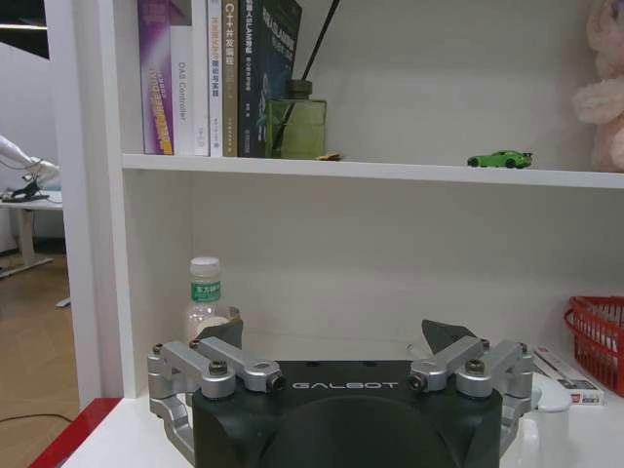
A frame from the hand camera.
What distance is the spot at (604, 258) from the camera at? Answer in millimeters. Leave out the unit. 717
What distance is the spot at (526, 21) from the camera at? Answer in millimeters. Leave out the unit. 643
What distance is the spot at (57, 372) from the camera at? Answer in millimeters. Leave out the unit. 1958
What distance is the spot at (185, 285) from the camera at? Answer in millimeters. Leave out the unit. 725
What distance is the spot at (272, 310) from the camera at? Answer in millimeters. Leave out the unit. 768
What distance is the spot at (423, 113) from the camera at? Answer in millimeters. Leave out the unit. 681
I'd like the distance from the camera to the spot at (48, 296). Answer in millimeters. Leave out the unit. 2958
